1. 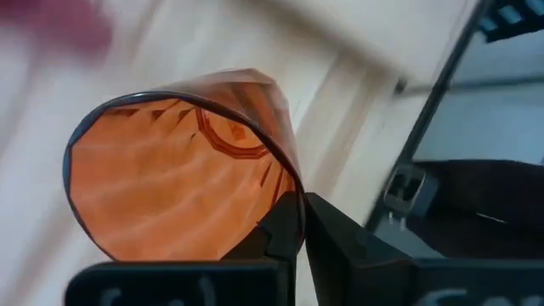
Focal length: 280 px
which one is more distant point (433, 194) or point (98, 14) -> Point (433, 194)
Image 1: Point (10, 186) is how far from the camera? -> About 9.5 inches
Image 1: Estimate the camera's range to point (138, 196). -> About 4.8 inches
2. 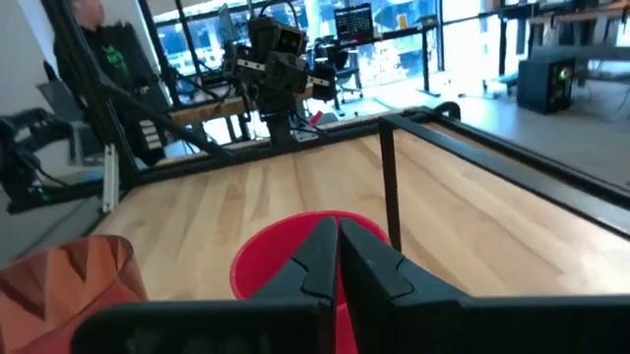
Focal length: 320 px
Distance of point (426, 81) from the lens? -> About 191.3 inches
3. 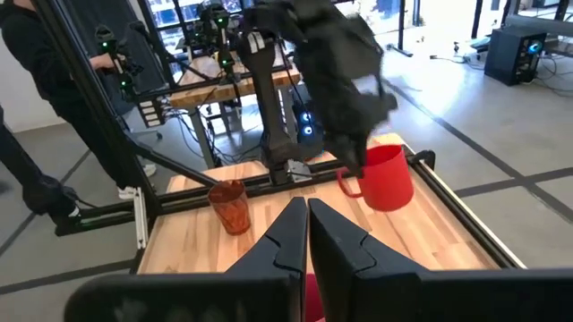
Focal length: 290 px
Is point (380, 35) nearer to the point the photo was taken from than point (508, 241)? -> No
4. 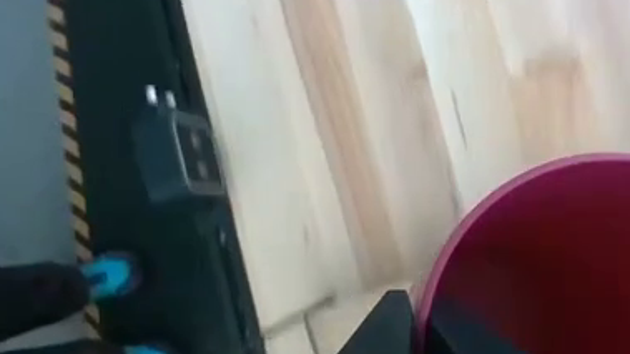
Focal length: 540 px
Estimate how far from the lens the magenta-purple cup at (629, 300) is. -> About 5.1 inches
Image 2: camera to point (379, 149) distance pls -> About 26.5 inches
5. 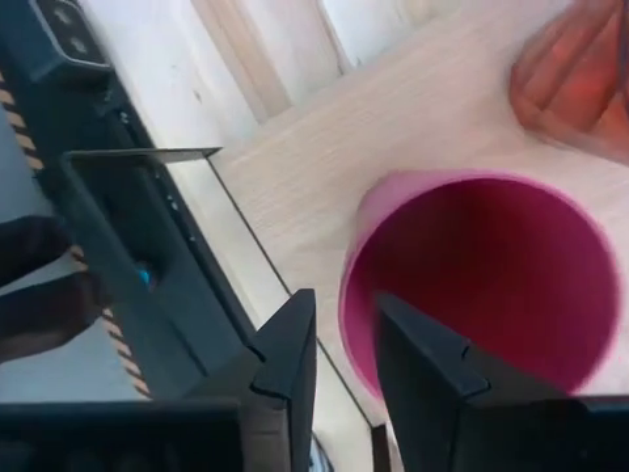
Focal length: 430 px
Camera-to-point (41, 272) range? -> About 42.0 inches
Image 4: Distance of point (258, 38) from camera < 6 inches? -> No
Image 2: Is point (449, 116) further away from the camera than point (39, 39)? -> No
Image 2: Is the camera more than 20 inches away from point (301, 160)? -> Yes
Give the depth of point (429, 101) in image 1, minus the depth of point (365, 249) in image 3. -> 11.4 inches
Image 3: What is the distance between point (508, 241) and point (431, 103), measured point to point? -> About 73.3 inches
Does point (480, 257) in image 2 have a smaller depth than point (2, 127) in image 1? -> No
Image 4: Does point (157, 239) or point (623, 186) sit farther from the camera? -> Point (157, 239)
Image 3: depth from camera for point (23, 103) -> About 143.2 inches
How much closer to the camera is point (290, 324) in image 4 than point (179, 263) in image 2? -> 3.5 inches
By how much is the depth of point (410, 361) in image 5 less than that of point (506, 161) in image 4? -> 9.3 inches
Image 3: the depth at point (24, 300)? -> About 65.9 inches
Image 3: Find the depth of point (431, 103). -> About 121.0 inches
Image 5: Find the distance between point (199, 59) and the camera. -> About 10.9 inches
